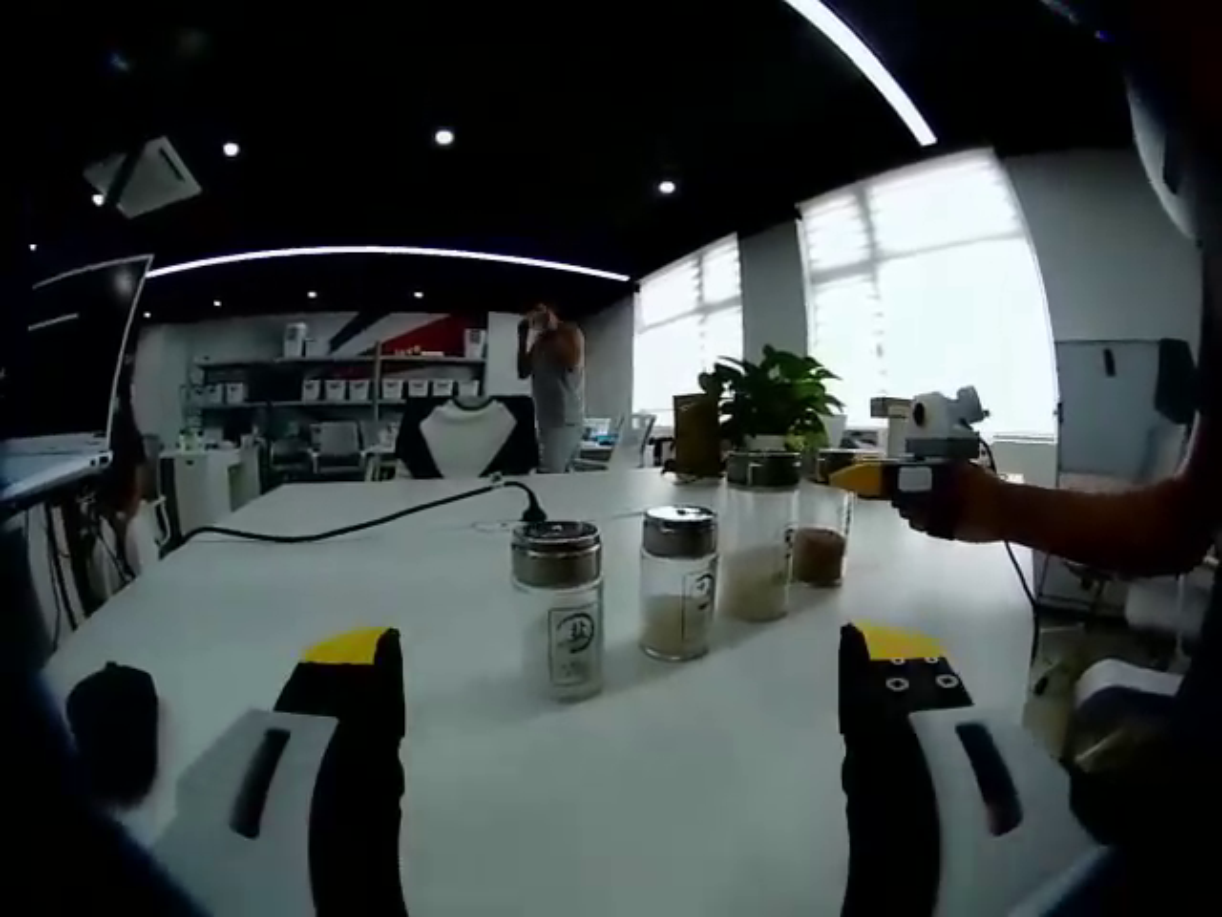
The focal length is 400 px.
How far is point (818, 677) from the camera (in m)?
0.187
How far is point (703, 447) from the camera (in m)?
1.147
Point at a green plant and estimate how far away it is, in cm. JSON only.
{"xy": [774, 396], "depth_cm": 94.4}
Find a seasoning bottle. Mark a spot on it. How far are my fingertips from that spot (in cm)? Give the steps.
Where the fingertips would meet: at (616, 612), depth ≈ 12.4 cm
Seasoning bottle: at (676, 533), depth ≈ 21.9 cm
Ahead = object depth - fingertip depth = 21.9 - 12.4 = 9.5 cm
Right of the fingertips ≈ 3.1 cm
Down from the fingertips ≈ -0.8 cm
Distance = sqrt(ahead^2 + right^2 + down^2) = sqrt(9.5^2 + 3.1^2 + (-0.8)^2) = 10.0 cm
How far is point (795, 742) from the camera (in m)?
0.137
